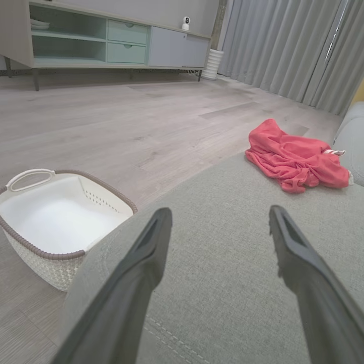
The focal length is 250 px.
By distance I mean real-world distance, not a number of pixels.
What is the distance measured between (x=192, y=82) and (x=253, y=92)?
972 millimetres

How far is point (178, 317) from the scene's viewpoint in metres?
0.21

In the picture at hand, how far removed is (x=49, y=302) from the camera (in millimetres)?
581

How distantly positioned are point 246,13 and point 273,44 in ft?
2.01

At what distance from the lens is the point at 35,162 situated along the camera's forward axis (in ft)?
3.46

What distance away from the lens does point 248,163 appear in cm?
47.3

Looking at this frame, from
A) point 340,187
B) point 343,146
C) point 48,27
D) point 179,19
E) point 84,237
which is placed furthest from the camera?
point 179,19

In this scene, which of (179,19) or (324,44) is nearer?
(179,19)

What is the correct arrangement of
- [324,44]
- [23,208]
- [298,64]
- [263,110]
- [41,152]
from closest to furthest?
1. [23,208]
2. [41,152]
3. [263,110]
4. [324,44]
5. [298,64]

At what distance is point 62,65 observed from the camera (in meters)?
1.80

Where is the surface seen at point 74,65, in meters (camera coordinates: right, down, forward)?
(-0.747, -0.816, 1.873)

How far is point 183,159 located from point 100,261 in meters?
1.04

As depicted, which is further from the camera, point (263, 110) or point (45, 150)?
point (263, 110)

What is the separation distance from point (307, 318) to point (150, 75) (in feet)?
10.16

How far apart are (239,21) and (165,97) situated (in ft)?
7.92

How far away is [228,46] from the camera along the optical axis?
153.14 inches

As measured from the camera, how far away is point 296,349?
18.7 cm

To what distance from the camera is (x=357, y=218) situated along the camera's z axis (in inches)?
13.09

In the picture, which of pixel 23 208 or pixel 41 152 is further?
pixel 41 152

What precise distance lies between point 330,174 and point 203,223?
25.2 cm

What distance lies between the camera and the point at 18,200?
26.28 inches

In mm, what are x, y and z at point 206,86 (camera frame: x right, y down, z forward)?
(292, -1141, 2992)

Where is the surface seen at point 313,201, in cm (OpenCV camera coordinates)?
(20.5, 3.0, 36.2)
